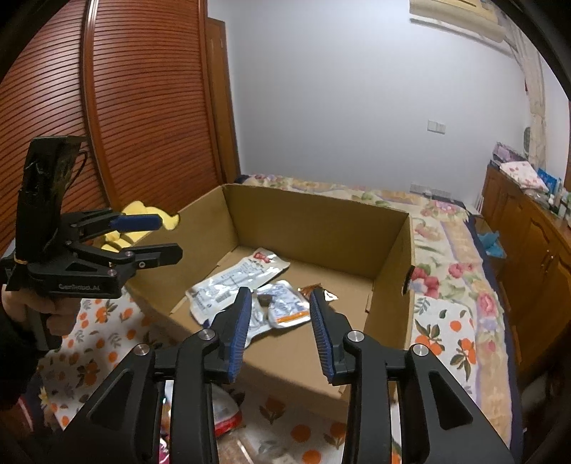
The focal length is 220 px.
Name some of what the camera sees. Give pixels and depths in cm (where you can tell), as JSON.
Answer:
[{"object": "small brown packet", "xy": [306, 291]}, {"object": "open cardboard box", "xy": [318, 221], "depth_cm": 31.8}, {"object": "red label", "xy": [262, 257], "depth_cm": 37.7}]

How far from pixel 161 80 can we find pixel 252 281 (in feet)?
3.35

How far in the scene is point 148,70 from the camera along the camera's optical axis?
0.63m

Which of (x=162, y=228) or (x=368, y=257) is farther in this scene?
(x=368, y=257)

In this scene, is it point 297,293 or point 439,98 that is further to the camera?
point 439,98

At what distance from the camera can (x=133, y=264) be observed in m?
0.13

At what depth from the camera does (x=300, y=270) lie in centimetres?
35.5

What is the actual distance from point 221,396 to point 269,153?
2220mm

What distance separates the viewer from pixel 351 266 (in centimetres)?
33.0

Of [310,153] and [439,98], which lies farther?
[310,153]

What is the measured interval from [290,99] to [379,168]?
103.1 centimetres

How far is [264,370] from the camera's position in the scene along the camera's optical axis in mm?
111

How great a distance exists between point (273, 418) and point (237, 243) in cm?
31.0

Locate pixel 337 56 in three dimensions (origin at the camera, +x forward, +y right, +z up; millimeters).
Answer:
(1329, 482, 1505)

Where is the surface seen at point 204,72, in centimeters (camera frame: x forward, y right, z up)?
(91.5, -41.8, 91.3)

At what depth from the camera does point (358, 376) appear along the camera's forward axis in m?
0.06

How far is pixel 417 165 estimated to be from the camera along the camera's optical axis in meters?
1.60

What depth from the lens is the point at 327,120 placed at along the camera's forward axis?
171.9 centimetres
